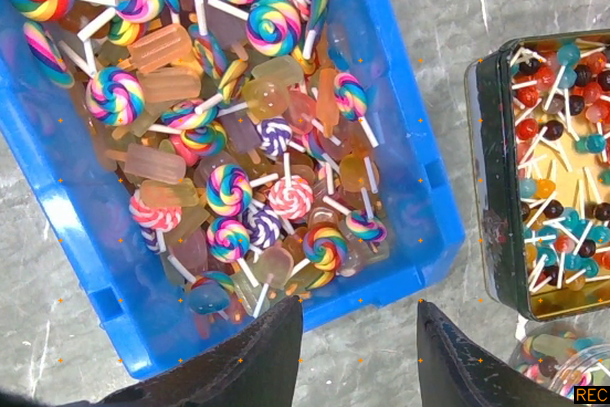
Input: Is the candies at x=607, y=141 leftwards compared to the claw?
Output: no
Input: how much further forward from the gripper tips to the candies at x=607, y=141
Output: Close to 19.9 centimeters.
